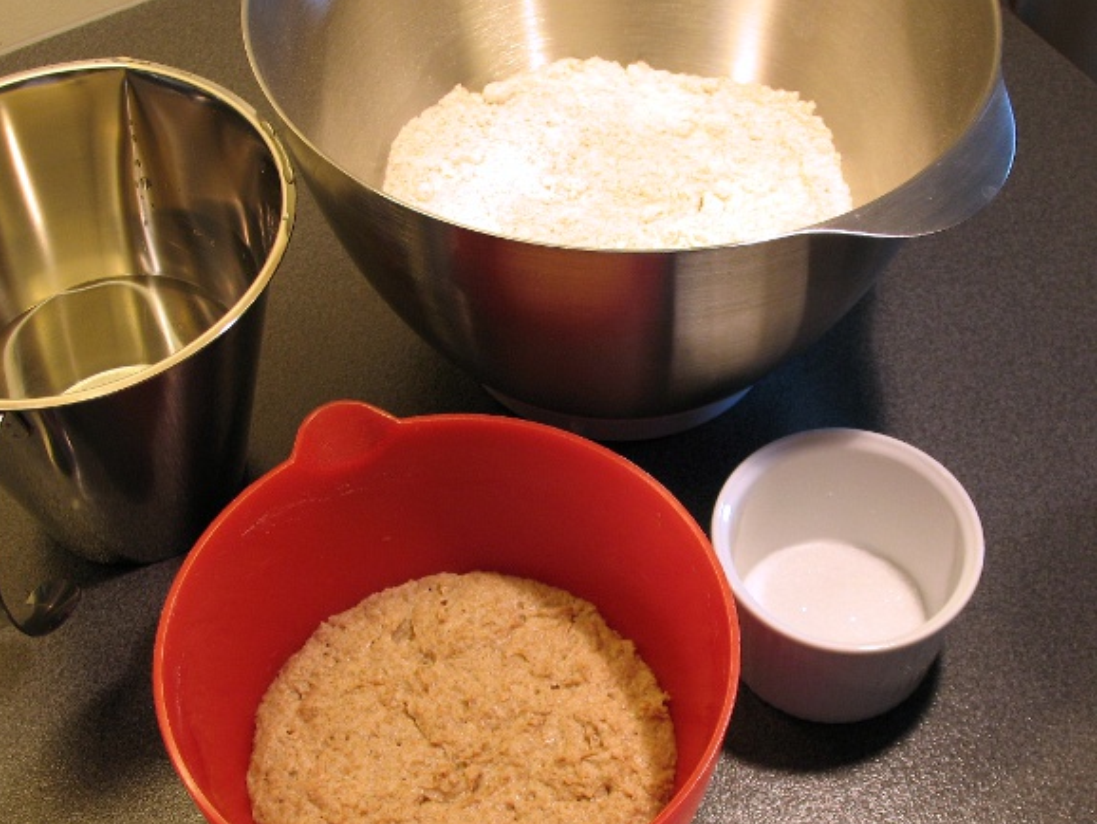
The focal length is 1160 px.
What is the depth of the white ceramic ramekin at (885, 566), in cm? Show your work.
Edges: (847, 428), (847, 722)
Real span ≈ 16.1 cm
Apparent span = 722 − 428 = 294 px
Depth = focal length × real span ÷ apparent span = 1160 × 16.1 ÷ 294 = 63.5 cm
